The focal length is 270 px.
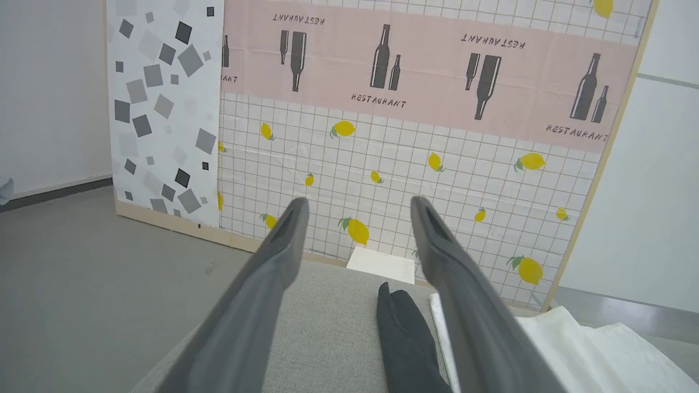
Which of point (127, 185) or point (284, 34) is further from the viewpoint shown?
point (127, 185)

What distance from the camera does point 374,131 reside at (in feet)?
2.890

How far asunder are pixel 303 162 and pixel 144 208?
79.0 centimetres

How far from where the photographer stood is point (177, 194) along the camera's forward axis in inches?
43.78

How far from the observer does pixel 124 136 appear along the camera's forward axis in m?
1.094

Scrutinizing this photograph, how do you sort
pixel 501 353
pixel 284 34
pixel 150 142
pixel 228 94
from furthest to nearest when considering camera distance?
pixel 150 142 → pixel 228 94 → pixel 284 34 → pixel 501 353

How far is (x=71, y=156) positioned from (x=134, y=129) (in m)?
0.592

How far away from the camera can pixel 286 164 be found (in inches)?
38.51

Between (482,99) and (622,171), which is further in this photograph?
(622,171)

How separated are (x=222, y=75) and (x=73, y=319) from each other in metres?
0.845

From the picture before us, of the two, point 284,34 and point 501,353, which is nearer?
point 501,353

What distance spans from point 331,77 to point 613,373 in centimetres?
89.0

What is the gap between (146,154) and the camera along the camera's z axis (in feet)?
3.589

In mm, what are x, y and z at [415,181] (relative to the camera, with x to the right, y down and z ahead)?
(224, -19, 893)

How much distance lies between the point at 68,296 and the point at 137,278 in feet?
0.576

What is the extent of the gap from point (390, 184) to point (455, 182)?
8.11 inches

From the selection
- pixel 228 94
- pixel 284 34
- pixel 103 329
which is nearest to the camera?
pixel 103 329

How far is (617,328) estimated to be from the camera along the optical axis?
392mm

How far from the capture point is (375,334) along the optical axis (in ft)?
1.076

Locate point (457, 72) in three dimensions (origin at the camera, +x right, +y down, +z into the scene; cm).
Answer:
(32.1, -33.5, 78.4)

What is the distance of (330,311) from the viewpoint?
36.3 centimetres

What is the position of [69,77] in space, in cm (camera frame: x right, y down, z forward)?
(-132.2, -51.9, 121.1)

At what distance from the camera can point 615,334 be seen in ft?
1.239
